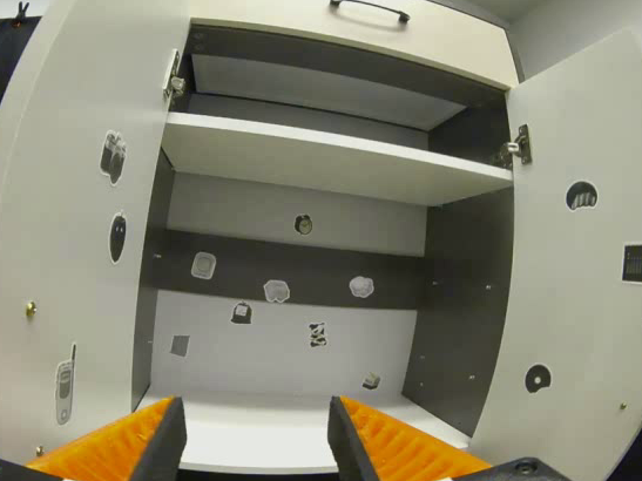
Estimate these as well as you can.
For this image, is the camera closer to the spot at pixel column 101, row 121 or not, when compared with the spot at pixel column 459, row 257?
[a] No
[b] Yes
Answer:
[b] Yes
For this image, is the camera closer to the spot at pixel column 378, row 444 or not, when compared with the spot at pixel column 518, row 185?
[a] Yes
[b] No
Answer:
[a] Yes
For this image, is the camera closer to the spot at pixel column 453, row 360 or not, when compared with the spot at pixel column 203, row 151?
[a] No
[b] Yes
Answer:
[a] No
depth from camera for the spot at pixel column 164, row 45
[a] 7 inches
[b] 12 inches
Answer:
[b] 12 inches
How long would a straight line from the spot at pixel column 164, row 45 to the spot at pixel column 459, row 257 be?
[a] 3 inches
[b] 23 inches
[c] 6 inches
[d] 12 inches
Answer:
[b] 23 inches
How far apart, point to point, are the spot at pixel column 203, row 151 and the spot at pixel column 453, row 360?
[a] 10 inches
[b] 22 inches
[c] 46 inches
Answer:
[b] 22 inches
